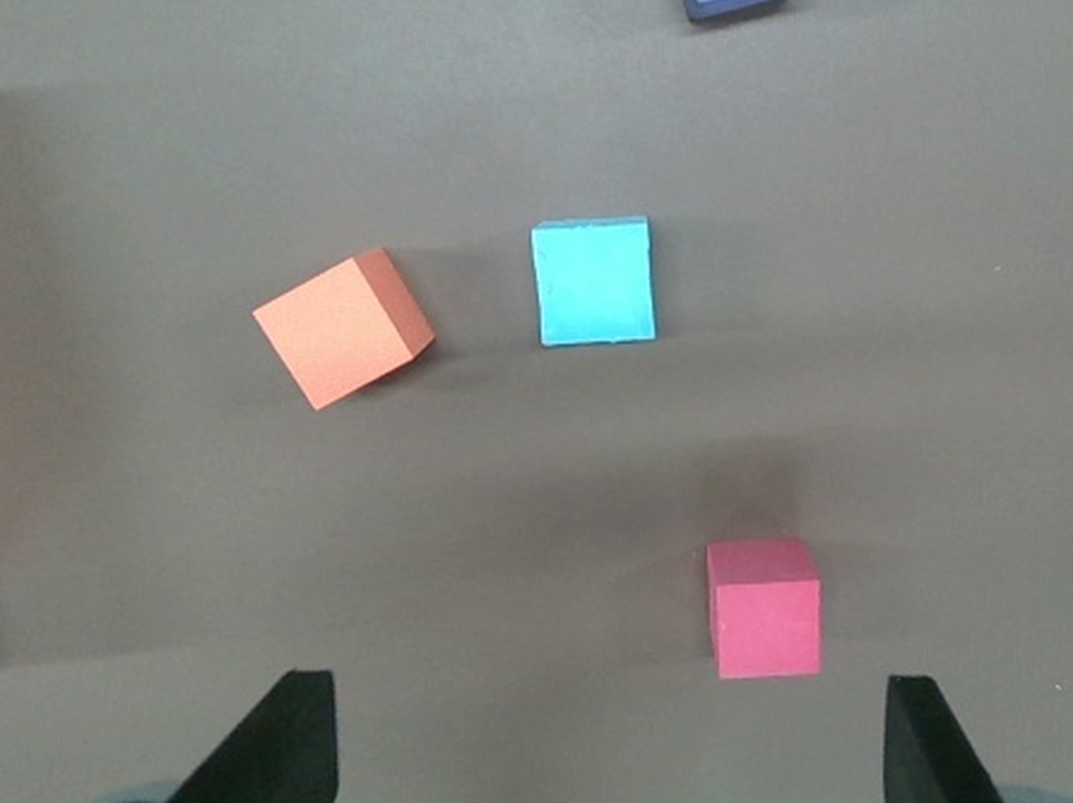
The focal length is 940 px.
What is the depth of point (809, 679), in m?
0.600
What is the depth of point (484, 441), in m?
0.553
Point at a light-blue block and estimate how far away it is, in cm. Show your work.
Position in the image: (588, 260)
Edges: (589, 219), (597, 341)
Size in the image = sqrt((597 - 589)^2 + (341 - 219)^2) = 122 px
Physical size ≈ 6.3 cm
Depth = focal length * physical size / size in the image = 940 * 6.3 / 122 = 48.5 cm
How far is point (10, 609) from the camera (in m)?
0.555
